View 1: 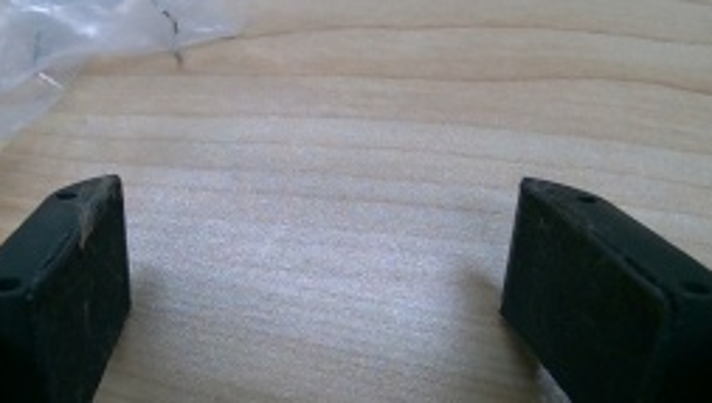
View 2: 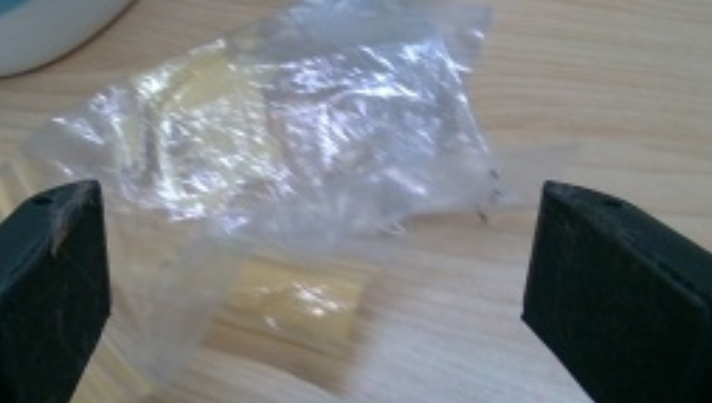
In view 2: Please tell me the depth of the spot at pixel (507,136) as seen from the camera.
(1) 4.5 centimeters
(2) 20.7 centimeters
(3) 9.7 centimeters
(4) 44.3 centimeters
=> 2
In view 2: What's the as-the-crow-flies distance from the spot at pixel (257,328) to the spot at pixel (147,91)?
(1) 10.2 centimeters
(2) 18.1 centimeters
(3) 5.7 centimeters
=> 1
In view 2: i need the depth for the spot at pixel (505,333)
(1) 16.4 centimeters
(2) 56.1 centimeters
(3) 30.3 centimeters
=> 1
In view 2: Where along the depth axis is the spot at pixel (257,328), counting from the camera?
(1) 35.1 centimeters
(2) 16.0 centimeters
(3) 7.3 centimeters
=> 2
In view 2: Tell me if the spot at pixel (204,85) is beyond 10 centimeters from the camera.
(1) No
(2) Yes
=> 2
